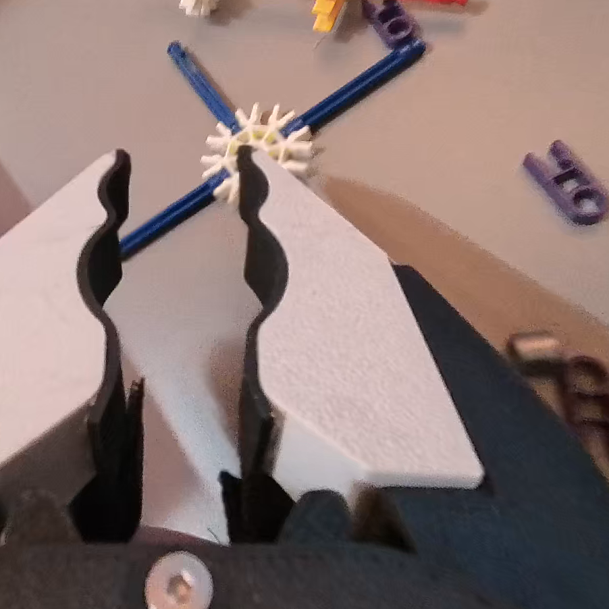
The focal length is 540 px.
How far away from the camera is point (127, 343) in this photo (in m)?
0.176

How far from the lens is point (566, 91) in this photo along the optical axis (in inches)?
6.75

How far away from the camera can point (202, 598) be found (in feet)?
0.178

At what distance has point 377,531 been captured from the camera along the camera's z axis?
0.234 ft

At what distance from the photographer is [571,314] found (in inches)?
6.22

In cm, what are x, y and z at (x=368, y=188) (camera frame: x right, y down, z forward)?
(1.9, -3.8, 17.5)

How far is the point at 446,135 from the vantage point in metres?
0.175

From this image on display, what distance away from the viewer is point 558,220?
0.537ft

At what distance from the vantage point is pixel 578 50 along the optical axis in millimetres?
173
